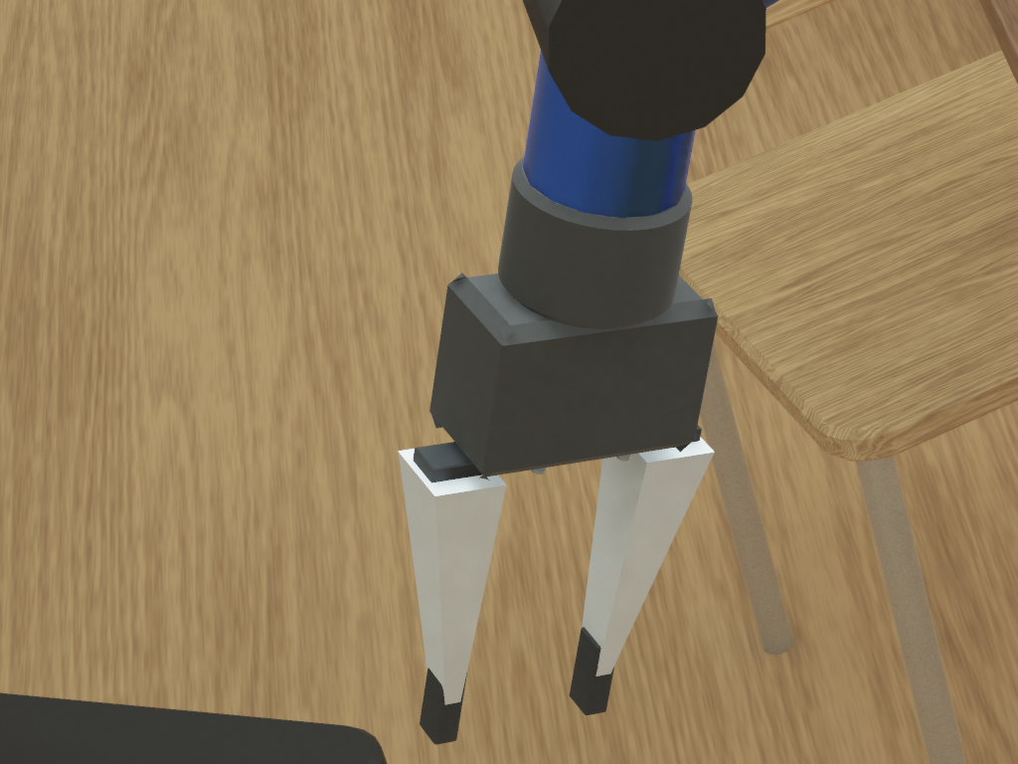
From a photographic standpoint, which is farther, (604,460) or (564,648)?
(564,648)

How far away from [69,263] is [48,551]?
56.2cm

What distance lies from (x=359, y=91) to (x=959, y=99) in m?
1.391

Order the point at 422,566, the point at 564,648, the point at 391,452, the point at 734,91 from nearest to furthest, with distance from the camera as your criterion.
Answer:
the point at 734,91 → the point at 422,566 → the point at 564,648 → the point at 391,452

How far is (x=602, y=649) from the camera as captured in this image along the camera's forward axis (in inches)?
50.69

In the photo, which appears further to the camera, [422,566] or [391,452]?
[391,452]

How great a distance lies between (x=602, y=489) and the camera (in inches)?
50.06

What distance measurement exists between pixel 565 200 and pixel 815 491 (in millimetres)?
2099

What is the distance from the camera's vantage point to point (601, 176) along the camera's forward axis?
1.152 metres

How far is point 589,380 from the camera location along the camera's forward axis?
1.198m

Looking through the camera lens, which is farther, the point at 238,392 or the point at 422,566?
the point at 238,392

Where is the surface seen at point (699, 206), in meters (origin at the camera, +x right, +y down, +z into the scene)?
(0.152, -0.140, 2.803)

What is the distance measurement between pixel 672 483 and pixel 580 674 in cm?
9.4

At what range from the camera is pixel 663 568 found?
125.94 inches

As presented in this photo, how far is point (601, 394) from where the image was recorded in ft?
3.949

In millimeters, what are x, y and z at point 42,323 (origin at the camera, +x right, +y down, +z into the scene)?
(-513, -64, 3853)

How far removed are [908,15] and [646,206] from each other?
2.821 metres

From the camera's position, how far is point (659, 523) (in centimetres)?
126.1

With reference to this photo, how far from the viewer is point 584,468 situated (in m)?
3.363

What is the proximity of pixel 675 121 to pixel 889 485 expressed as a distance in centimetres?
141.8

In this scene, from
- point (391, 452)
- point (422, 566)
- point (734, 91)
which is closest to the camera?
point (734, 91)

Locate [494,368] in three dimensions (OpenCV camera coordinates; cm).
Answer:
(-0.5, -0.5, 117.9)

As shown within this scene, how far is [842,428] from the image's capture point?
250.3 centimetres
